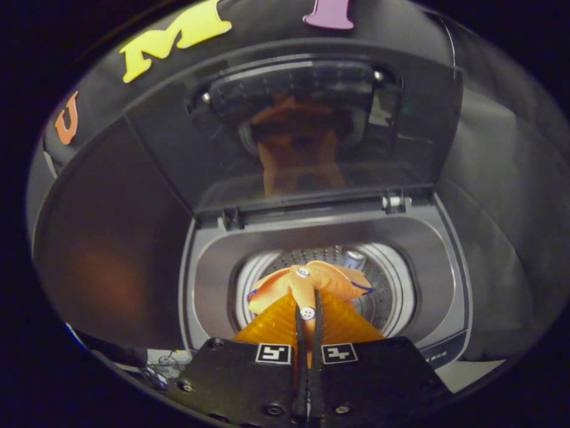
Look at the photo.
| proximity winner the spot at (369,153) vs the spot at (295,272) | spot at (295,272) |
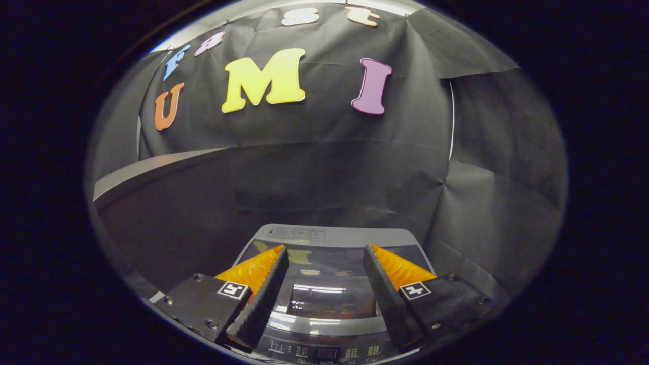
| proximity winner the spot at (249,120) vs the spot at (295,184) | spot at (249,120) |
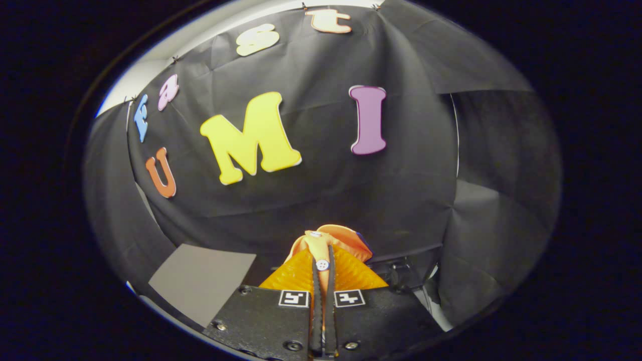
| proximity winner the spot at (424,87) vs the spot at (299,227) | spot at (424,87) |
